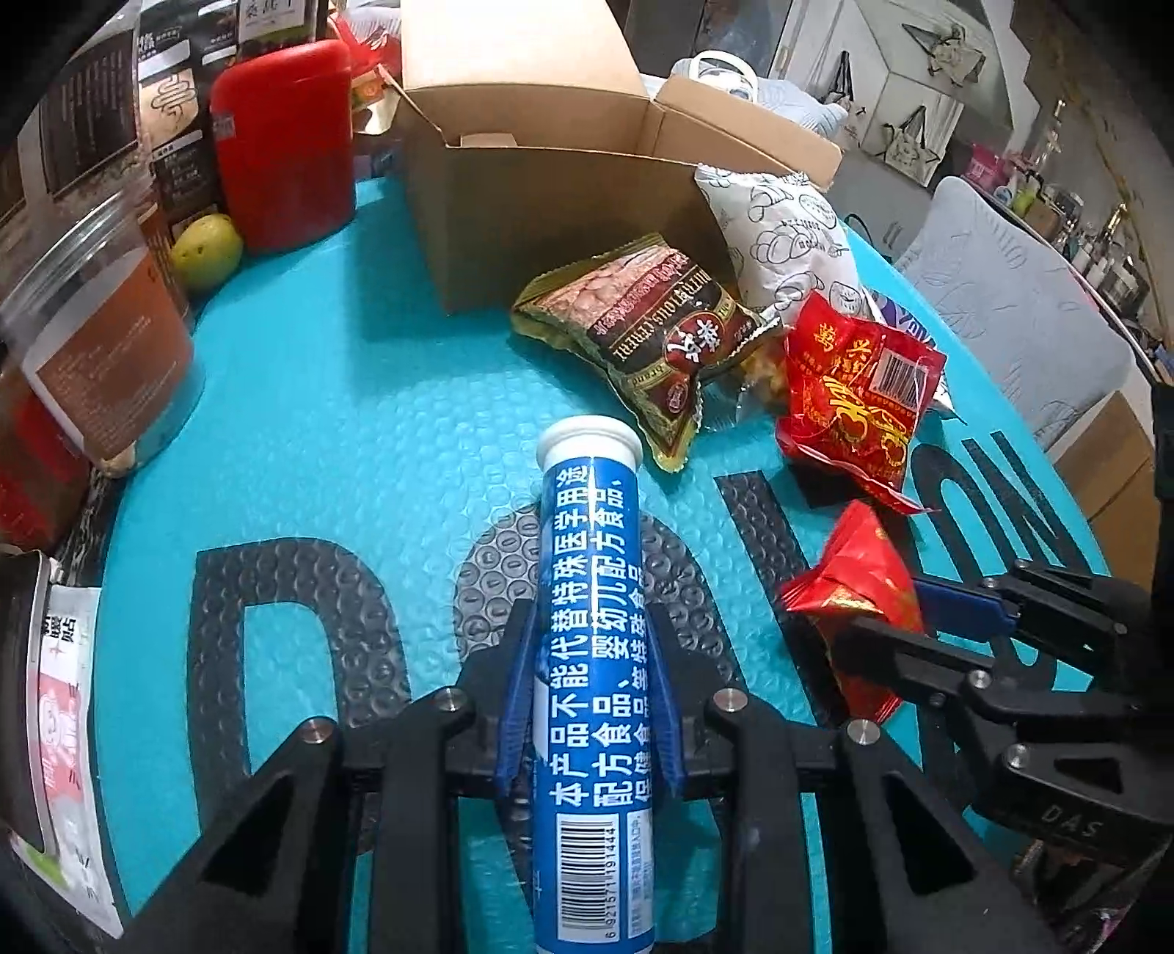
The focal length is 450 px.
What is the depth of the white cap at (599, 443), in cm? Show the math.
True span: about 3.1 cm
Endpoints: (537, 443), (640, 443)
Apparent span = 640 - 537 = 103 px
Distance from the camera = focal length * true span / apparent span = 450 * 3.1 / 103 = 13.5 cm
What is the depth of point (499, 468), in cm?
15.7
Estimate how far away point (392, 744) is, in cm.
6.5
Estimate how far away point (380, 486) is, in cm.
14.4
